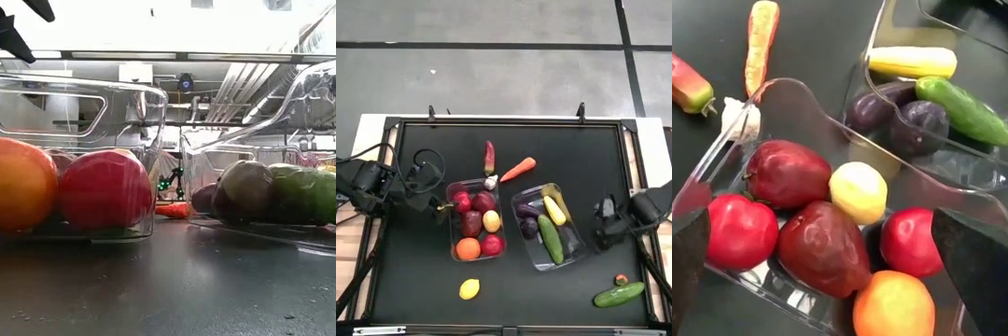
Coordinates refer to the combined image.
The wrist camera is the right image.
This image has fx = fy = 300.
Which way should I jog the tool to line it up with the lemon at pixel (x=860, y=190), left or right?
Right.
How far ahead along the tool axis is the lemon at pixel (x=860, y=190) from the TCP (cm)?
Roughly 15.7 centimeters.
